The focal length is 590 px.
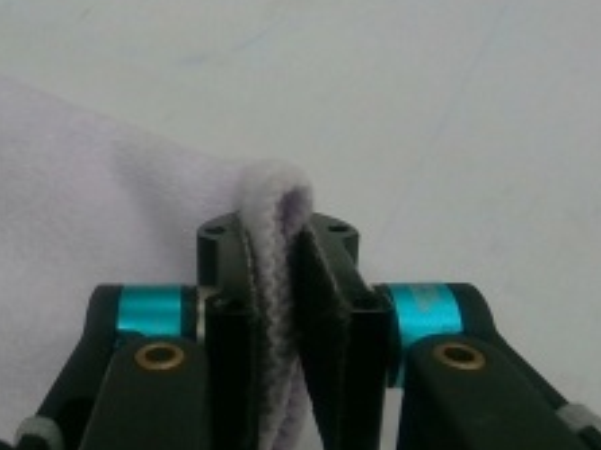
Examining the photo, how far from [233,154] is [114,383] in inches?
4.90

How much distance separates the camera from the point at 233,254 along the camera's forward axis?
0.300 ft

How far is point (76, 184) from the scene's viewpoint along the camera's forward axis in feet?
0.503

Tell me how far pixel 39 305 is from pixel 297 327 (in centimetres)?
7.4

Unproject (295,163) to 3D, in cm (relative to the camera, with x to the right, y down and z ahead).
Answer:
(-0.2, -1.8, 17.8)

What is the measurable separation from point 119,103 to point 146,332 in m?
0.136

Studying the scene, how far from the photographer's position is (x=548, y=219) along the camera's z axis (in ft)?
0.545

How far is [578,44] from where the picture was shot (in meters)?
0.211

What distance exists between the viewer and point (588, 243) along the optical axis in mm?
162

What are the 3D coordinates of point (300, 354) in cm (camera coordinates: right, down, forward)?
(0.0, 2.1, 9.7)

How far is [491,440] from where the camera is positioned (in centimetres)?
5.9

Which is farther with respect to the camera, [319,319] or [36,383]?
[36,383]

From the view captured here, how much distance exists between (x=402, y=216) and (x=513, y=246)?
1.12 inches

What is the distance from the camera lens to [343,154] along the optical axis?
180 mm

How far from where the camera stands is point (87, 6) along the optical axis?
230 mm

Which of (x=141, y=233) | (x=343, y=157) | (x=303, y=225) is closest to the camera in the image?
(x=303, y=225)

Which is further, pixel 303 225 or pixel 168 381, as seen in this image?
pixel 303 225

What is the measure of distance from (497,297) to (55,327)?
0.107m

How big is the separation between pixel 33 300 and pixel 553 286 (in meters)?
0.128

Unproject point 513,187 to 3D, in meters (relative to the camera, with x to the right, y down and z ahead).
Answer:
(0.058, -0.010, 0.173)

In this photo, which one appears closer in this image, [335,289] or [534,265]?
[335,289]

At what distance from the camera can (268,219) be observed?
4.29 inches

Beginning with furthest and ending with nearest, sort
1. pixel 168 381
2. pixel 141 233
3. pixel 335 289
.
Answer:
pixel 141 233 → pixel 335 289 → pixel 168 381
